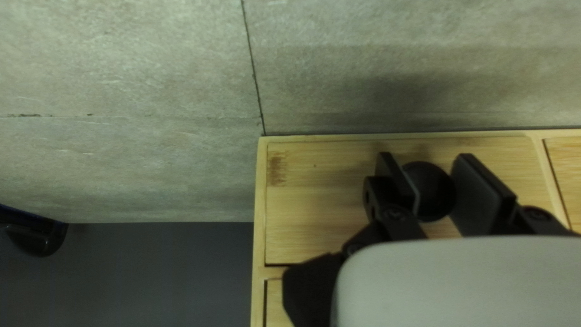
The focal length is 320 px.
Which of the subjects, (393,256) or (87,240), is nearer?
(393,256)

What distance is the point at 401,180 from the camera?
128mm

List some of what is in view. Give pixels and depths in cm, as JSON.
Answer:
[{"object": "round black knob", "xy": [428, 191], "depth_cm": 15.4}]

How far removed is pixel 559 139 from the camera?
0.185m

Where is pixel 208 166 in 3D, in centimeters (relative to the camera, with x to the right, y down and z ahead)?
(-6.6, 0.3, 25.8)

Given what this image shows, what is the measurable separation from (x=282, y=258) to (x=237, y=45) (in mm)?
101

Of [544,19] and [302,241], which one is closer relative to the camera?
[544,19]

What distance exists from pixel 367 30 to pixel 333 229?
96mm

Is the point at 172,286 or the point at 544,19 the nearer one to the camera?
the point at 544,19

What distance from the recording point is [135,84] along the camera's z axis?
0.153 metres

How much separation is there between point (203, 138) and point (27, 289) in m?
0.456

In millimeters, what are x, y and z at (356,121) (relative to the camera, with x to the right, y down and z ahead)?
(38, -25, 189)

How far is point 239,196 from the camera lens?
336 mm

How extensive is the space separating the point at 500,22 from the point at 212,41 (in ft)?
0.354

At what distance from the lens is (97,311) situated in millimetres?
459

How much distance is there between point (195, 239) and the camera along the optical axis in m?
0.479

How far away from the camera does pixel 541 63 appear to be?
14.2 centimetres

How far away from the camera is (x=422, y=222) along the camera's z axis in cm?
15.2
